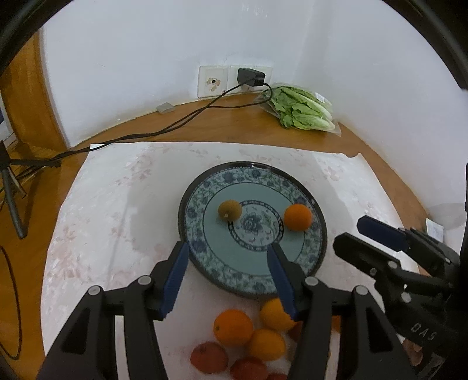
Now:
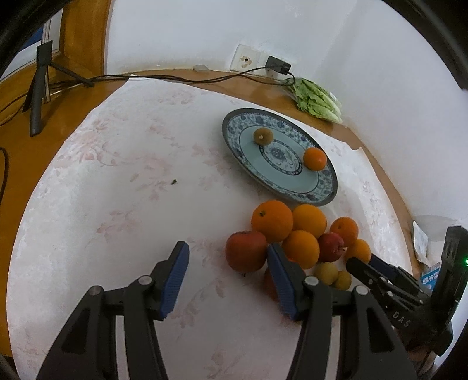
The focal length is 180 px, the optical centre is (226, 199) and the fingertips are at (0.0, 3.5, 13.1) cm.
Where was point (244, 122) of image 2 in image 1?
[208, 191]
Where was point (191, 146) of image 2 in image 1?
[153, 246]
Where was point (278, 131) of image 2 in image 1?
[254, 184]
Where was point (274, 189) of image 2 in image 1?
[239, 289]
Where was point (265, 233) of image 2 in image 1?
[225, 344]
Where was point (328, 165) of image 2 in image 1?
[317, 214]
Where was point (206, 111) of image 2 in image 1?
[168, 182]
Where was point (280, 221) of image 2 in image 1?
[237, 335]
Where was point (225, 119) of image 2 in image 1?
[183, 201]
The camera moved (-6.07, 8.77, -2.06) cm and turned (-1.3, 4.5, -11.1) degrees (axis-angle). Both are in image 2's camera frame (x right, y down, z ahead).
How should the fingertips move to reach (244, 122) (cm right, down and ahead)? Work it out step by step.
Same point in image 1: (208, 191)
Lens distortion: too large to triangulate
Estimated depth ≈ 23.8 cm
Right of the camera ≈ 2.4 cm
Down from the camera ≈ -10.9 cm
From the fingertips = (right, down, depth) - fingertips = (2.4, -10.9, 23.8) - (0.0, 3.5, 13.1) = (2.4, -14.4, 10.7) cm
Between the fingers? no
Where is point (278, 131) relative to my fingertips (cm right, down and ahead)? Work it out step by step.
Same point in image 1: (254, 184)
Lens distortion: too large to triangulate
Estimated depth ≈ 26.4 cm
Right of the camera ≈ 8.2 cm
Down from the camera ≈ -10.8 cm
From the fingertips = (right, down, depth) - fingertips = (8.2, -10.8, 26.4) - (0.0, 3.5, 13.1) = (8.2, -14.3, 13.3) cm
Between the fingers? no
